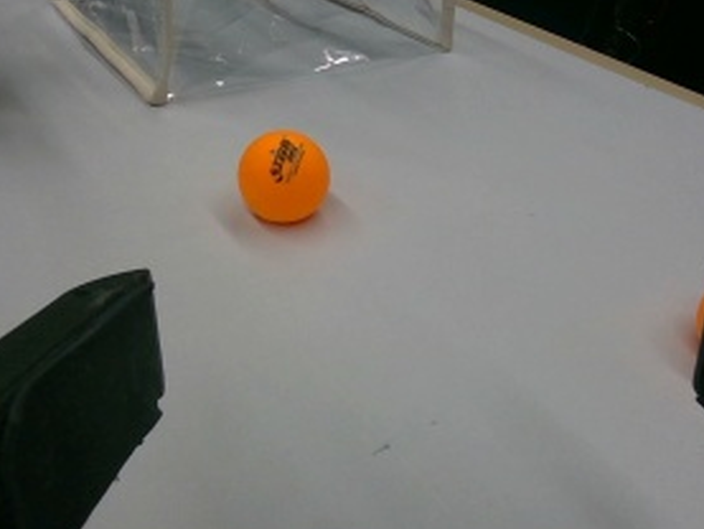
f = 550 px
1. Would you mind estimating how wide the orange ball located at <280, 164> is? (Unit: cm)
It's about 3.7 cm across.
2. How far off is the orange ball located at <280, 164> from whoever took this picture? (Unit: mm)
I'd estimate 226 mm.
